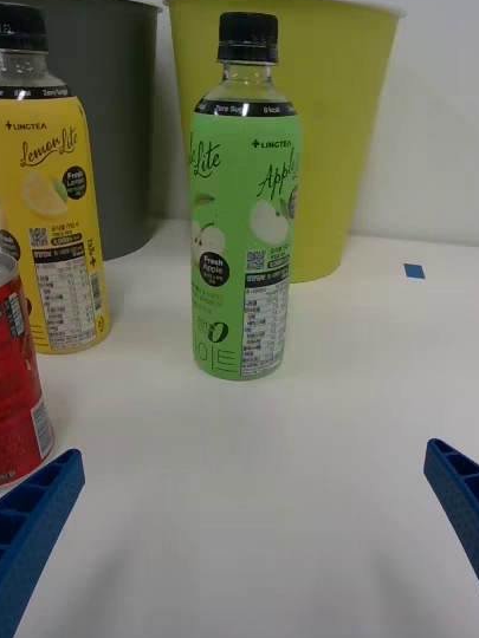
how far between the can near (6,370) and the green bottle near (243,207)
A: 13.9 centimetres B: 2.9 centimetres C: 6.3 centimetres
A
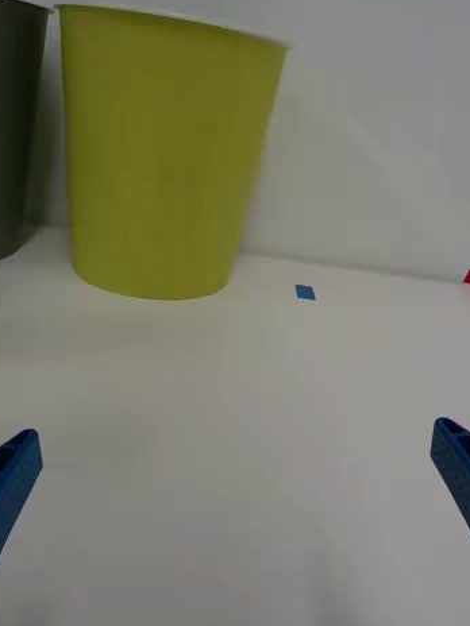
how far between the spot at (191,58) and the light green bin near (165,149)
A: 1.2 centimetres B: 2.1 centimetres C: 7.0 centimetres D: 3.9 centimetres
C
